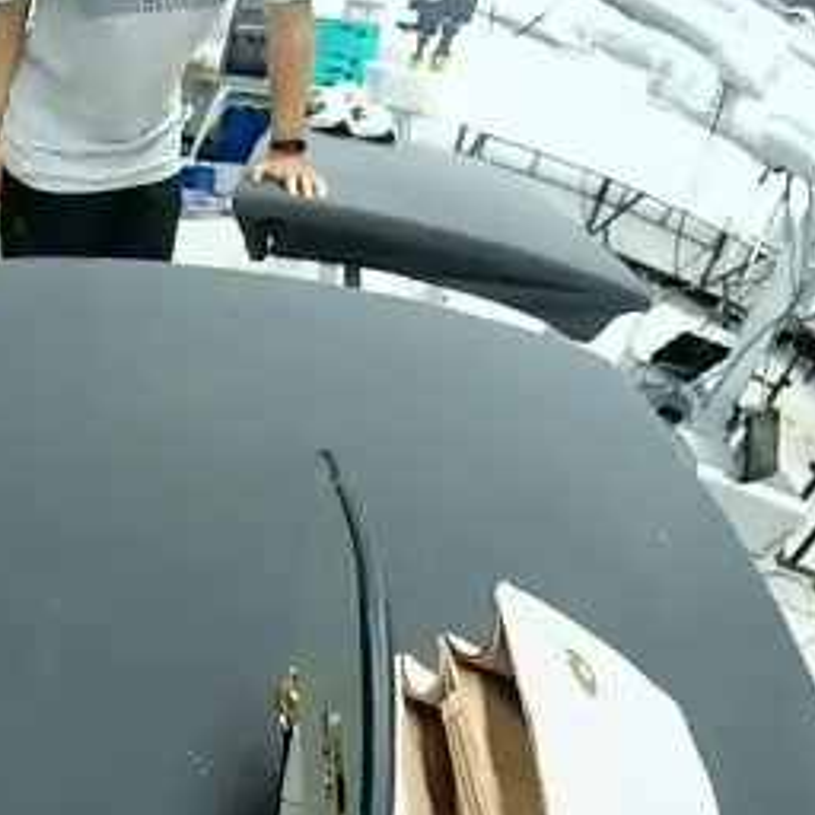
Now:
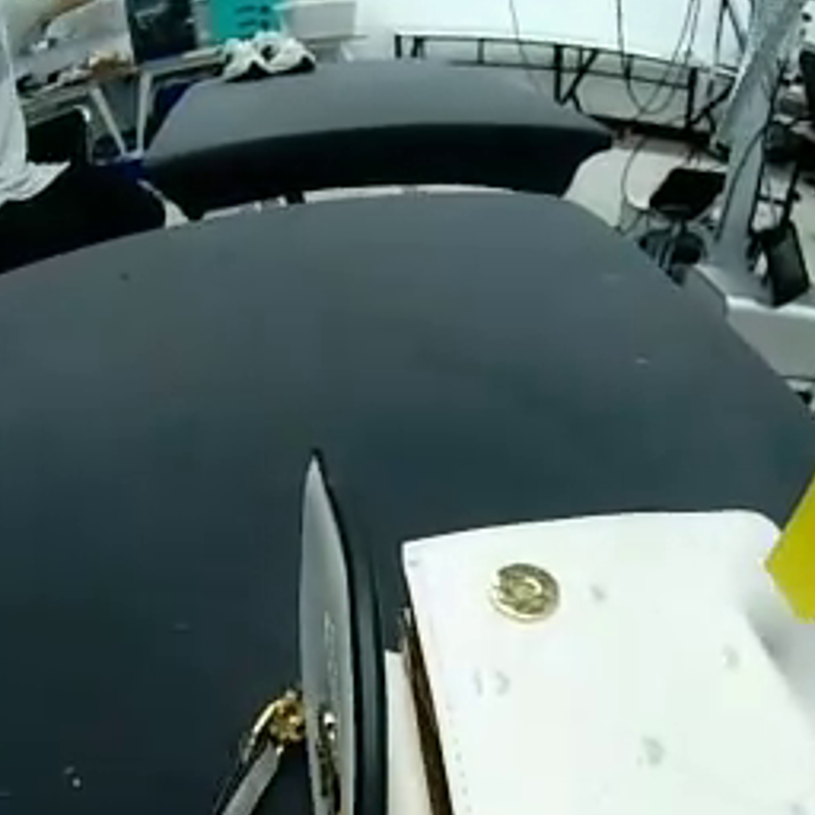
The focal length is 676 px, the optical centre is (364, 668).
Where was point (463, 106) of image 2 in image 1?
[526, 230]
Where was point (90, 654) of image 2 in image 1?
[201, 664]
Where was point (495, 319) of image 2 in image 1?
[547, 466]
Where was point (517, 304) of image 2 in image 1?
[565, 456]
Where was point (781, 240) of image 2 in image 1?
[764, 423]
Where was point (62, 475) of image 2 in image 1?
[170, 489]
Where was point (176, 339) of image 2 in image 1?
[277, 393]
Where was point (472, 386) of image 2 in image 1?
[526, 523]
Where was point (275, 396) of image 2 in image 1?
[367, 481]
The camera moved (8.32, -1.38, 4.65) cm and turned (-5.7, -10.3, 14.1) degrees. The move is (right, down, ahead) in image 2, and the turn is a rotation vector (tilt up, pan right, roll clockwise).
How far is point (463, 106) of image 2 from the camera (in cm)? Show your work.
Match in image 1: (526, 230)
Lens distortion: too large to triangulate
Estimated depth ≈ 81.3 cm
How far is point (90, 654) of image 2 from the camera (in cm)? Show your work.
Match in image 1: (201, 664)
Lens distortion: too large to triangulate
Estimated depth ≈ 24.1 cm
